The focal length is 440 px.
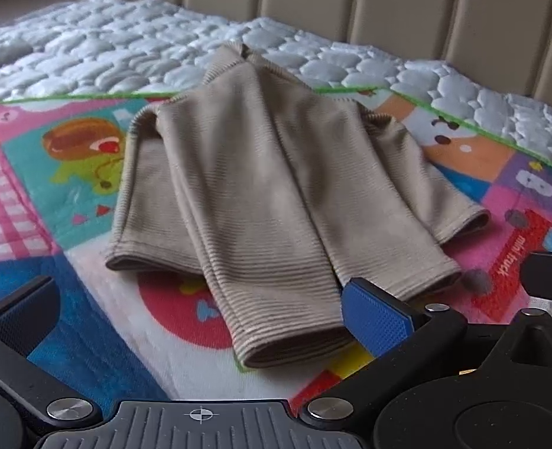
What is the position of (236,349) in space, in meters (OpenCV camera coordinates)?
(-0.023, 0.079, 0.272)

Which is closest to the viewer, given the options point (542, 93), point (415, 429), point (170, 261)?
point (415, 429)

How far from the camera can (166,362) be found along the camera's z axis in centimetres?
27.3

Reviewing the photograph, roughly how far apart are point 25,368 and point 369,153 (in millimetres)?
418

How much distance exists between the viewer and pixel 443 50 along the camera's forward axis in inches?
28.25

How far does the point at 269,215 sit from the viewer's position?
0.370 meters

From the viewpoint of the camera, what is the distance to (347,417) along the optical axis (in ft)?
0.216

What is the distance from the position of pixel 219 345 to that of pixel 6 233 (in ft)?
0.646

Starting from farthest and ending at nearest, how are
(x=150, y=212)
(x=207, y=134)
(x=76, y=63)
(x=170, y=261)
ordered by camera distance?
(x=76, y=63) → (x=207, y=134) → (x=150, y=212) → (x=170, y=261)

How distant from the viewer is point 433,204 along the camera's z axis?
0.402 metres

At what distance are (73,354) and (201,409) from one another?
21.8cm

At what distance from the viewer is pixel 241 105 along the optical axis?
0.444 m

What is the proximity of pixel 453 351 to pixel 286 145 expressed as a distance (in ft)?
1.142

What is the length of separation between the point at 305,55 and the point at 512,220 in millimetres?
456

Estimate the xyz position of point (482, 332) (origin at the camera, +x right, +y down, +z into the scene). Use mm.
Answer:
(50, 27, 97)

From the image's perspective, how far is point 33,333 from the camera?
107 mm

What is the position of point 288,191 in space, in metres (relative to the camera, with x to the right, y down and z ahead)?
(0.011, -0.028, 0.384)

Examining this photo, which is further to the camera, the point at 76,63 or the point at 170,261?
the point at 76,63

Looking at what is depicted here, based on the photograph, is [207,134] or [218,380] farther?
[207,134]

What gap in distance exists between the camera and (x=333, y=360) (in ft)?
0.959

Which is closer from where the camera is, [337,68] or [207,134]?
[207,134]

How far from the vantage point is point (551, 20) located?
60.0 cm

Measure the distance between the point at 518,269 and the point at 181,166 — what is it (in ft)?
1.026
